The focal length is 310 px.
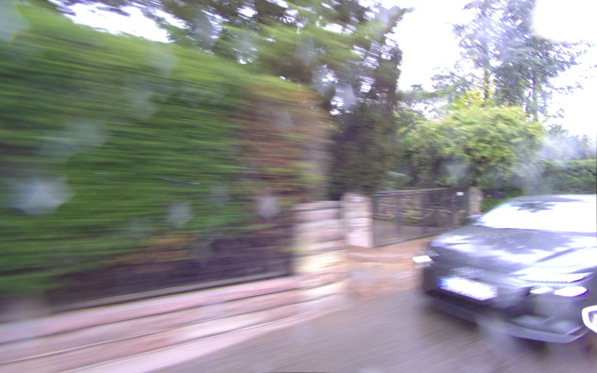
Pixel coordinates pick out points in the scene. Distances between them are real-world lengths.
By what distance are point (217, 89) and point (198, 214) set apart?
113 cm

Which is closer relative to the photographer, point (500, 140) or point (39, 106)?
point (39, 106)

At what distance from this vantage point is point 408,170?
13.7 m

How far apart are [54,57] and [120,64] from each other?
15.9 inches

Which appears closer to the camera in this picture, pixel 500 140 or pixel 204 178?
pixel 204 178

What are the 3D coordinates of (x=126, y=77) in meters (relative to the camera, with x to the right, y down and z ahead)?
(-1.37, -0.84, 2.42)

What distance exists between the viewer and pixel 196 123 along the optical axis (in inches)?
108

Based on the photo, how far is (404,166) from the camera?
1363 cm

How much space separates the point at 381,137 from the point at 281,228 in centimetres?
608

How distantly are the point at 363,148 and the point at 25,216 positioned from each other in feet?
21.6

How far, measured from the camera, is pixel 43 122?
2.17 meters

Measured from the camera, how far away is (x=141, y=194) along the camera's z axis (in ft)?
8.33

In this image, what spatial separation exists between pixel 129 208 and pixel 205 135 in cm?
87

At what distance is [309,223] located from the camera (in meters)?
3.73

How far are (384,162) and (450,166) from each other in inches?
195

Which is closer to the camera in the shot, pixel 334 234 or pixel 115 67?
pixel 115 67

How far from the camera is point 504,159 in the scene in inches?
388

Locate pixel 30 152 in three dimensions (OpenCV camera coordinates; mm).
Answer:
(-1873, -240, 2122)

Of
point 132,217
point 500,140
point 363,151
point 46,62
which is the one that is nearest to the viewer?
point 46,62

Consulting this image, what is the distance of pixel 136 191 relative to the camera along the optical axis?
2537 millimetres

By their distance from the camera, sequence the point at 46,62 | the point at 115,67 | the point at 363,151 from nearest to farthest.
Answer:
the point at 46,62
the point at 115,67
the point at 363,151

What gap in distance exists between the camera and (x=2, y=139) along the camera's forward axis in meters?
2.10

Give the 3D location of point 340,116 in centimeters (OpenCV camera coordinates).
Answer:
(100, -177, 780)
